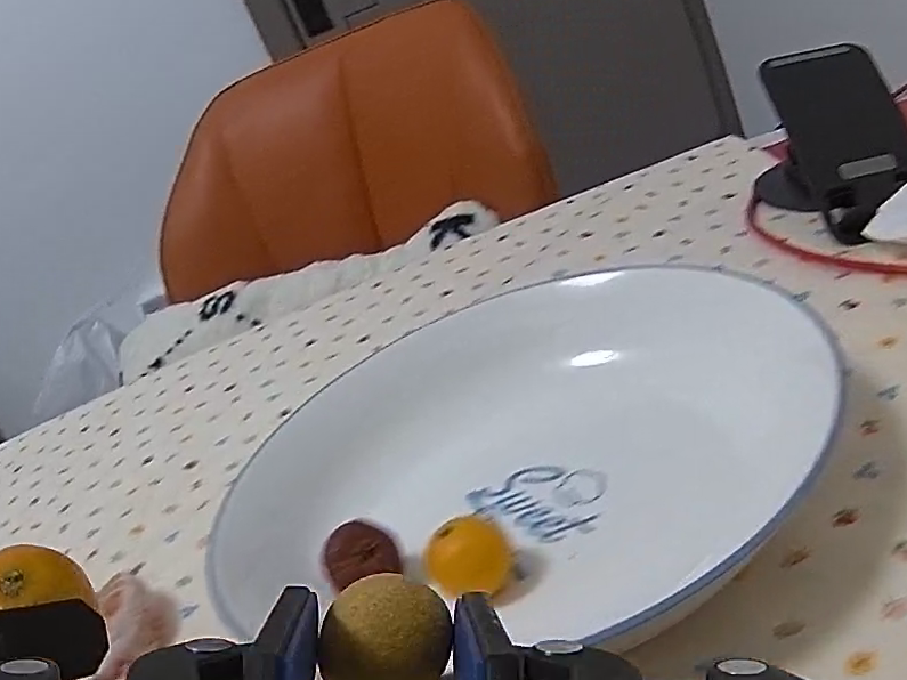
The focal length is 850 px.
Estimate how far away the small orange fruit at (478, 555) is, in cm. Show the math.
True size ≈ 2.5 cm
Edges: (424, 555), (512, 555)
Size in pixels = 512 - 424 = 88 px
Distance from the camera = focal length * true size / size in pixels = 850 * 2.5 / 88 = 24.1 cm
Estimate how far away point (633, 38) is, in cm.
162.1
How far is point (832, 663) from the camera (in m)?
0.180
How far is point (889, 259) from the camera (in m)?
0.318
